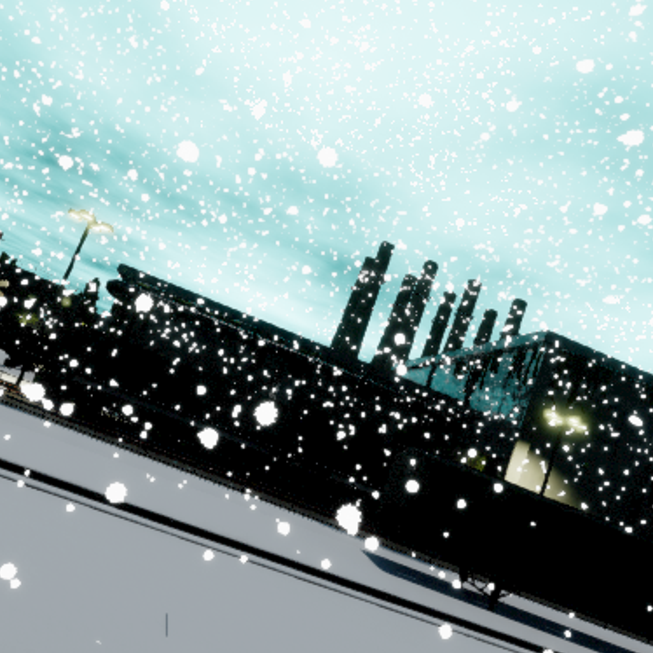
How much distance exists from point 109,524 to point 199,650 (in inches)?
188

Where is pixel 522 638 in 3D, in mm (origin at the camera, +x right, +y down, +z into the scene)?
(4893, 7934, 14092)

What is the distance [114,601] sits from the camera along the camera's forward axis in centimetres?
710

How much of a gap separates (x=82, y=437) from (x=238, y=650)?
15.3 m

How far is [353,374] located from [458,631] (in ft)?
108

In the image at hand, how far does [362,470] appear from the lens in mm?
28172

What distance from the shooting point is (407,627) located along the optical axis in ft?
38.9

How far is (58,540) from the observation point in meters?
8.55

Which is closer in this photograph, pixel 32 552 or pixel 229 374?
pixel 32 552

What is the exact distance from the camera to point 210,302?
1754 inches

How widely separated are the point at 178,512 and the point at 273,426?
14.7m

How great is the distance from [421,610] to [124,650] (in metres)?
9.35

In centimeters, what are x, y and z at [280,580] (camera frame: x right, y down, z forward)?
(-102, 544, 1152)

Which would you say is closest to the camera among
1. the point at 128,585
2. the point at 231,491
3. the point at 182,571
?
the point at 128,585

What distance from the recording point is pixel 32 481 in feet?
36.8

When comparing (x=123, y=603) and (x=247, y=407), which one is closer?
(x=123, y=603)

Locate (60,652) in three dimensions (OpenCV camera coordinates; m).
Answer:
(-2.73, 3.35, 5.34)

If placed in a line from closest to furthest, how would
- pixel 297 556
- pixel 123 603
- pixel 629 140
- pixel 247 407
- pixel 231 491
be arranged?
1. pixel 629 140
2. pixel 123 603
3. pixel 297 556
4. pixel 231 491
5. pixel 247 407

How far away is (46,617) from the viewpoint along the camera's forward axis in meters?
5.94

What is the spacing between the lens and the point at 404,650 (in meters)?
10.1

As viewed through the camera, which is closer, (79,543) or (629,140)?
(629,140)

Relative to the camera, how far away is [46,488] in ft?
36.4

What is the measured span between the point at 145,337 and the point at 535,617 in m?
34.4
